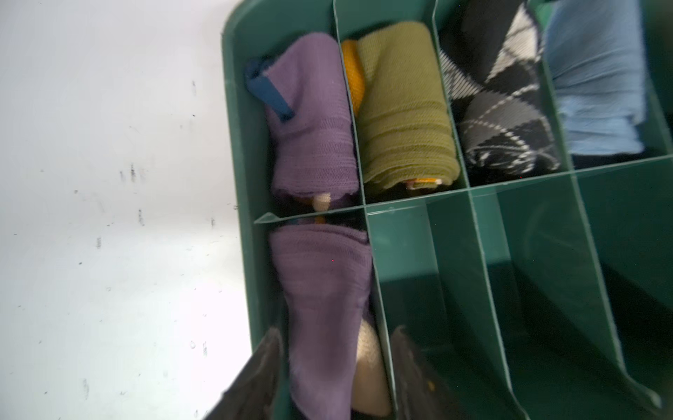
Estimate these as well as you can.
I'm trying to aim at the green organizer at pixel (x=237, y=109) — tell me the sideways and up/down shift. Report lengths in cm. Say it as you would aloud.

left by five centimetres / up by eight centimetres

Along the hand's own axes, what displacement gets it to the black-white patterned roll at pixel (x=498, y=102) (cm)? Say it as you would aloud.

right by nine centimetres / up by eight centimetres / forward by seven centimetres

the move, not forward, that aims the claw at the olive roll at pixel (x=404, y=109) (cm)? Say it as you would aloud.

right by four centimetres / up by seven centimetres

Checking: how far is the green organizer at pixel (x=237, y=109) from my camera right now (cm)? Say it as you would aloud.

twelve centimetres

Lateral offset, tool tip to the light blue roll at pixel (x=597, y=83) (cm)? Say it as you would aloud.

right by fourteen centimetres

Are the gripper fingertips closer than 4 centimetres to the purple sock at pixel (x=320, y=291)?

yes

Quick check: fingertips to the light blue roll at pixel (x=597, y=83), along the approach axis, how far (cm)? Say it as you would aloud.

eight centimetres

